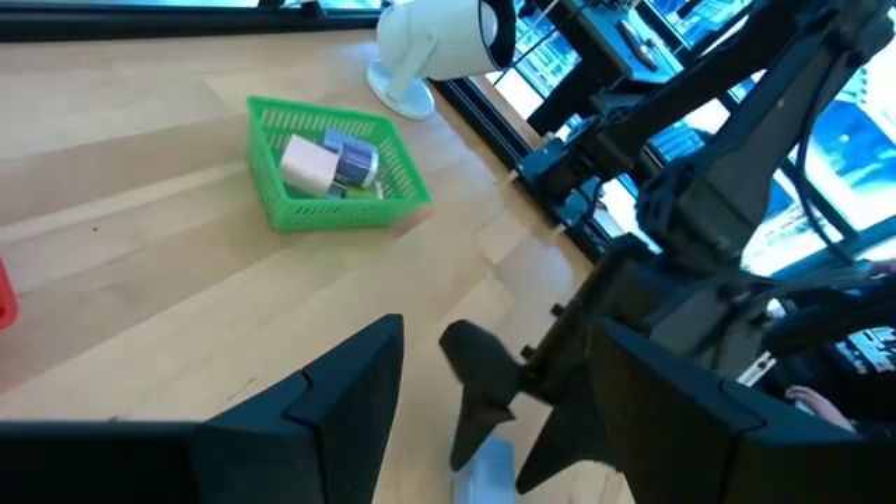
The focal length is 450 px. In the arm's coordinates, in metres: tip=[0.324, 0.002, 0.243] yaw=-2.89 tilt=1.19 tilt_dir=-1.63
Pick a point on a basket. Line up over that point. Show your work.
Basket: pixel (282, 118)
Where the gripper would land: below the image
Offset right in the image ≈ -0.054 m
Offset up in the image ≈ 0.306 m
Image right, in the arm's axes = (cos(yaw), sin(yaw)) = (cos(-2.89), sin(-2.89)) = (-0.969, -0.249)
Image up, in the arm's axes = (-sin(yaw), cos(yaw)) = (0.249, -0.969)
Move = offset right × image right + offset up × image up = -0.054 × (-0.969, -0.249) + 0.306 × (0.249, -0.969) = (0.129, -0.283) m
Target = tip + move = (0.324, 0.002) + (0.129, -0.283) = (0.453, -0.281) m
Distance to move = √(0.129² + (-0.283)²) = 0.311 m
Lined up before moving (within 0.02 m)? 0.311 ≥ 0.02, so no
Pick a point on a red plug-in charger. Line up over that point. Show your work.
Red plug-in charger: pixel (7, 296)
Where the gripper would land: below the image
Offset right in the image ≈ -0.130 m
Offset up in the image ≈ 0.073 m
Image right, in the arm's axes = (cos(yaw), sin(yaw)) = (cos(-2.89), sin(-2.89)) = (-0.969, -0.249)
Image up, in the arm's axes = (-sin(yaw), cos(yaw)) = (0.249, -0.969)
Move = offset right × image right + offset up × image up = -0.130 × (-0.969, -0.249) + 0.073 × (0.249, -0.969) = (0.144, -0.038) m
Target = tip + move = (0.324, 0.002) + (0.144, -0.038) = (0.468, -0.036) m
Distance to move = √(0.144² + (-0.038)²) = 0.149 m
Lined up before moving (within 0.02 m)? 0.149 ≥ 0.02, so no
